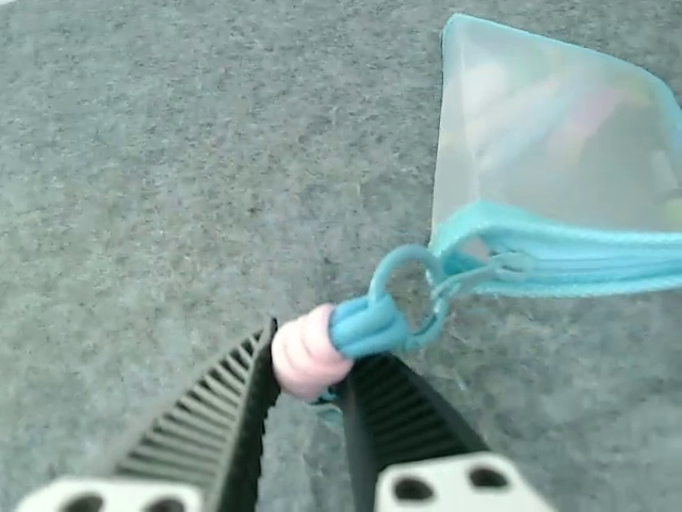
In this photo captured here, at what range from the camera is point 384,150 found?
226 mm

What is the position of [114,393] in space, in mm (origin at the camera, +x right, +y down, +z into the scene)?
(-87, 52, 187)

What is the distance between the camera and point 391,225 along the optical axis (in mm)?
211

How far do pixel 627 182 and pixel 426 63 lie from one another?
0.111 meters

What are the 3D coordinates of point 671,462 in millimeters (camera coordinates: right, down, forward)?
(121, 75, 175)

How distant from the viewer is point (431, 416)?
3.67 inches

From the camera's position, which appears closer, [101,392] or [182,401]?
[182,401]

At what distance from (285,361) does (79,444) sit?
0.117 meters

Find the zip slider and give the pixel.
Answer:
[485, 268]

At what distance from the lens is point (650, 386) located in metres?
0.186

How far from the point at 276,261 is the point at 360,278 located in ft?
0.121

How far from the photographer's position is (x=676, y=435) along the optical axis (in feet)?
0.585

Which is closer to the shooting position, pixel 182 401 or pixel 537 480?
pixel 182 401

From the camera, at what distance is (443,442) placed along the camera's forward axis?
86mm

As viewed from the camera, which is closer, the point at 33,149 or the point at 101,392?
the point at 101,392

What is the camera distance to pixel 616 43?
0.843 ft

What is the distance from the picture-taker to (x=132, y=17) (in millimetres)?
267

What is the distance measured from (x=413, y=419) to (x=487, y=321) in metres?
0.116
